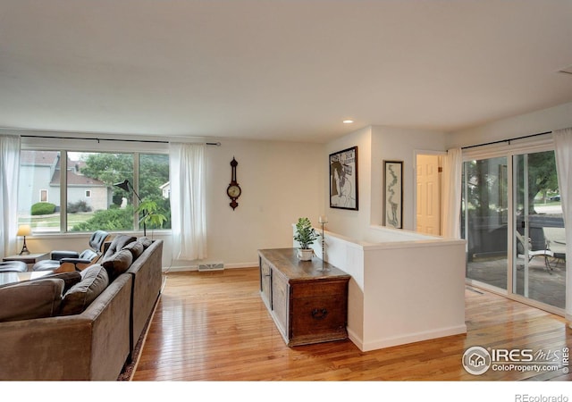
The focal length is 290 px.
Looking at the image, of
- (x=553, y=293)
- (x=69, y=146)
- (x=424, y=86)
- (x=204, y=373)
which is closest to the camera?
(x=204, y=373)

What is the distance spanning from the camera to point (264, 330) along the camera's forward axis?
2.95 meters

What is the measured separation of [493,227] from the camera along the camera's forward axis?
4180mm

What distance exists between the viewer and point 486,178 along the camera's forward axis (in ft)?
14.0

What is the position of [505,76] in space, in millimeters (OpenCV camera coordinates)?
(1893, -1076, 2535)

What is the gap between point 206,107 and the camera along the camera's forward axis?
346cm

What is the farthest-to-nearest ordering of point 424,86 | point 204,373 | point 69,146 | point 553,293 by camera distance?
point 69,146, point 553,293, point 424,86, point 204,373

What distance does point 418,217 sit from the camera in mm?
5168

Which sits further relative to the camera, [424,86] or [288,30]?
[424,86]

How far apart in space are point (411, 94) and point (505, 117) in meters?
1.86

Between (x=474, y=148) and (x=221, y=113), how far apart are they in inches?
144

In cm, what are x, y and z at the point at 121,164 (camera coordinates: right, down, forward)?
(-286, -63, 513)

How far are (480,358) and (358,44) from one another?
2719 millimetres

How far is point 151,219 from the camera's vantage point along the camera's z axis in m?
4.84

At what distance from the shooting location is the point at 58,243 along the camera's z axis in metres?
4.80

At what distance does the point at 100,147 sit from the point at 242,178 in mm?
2434

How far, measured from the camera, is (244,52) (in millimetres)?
2121

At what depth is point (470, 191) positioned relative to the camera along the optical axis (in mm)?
4504

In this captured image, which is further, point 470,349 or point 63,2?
point 470,349

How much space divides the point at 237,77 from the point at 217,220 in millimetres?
3303

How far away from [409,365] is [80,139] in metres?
5.57

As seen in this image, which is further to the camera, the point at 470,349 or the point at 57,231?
the point at 57,231

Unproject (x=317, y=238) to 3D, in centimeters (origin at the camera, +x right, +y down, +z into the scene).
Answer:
(37, 43, 341)
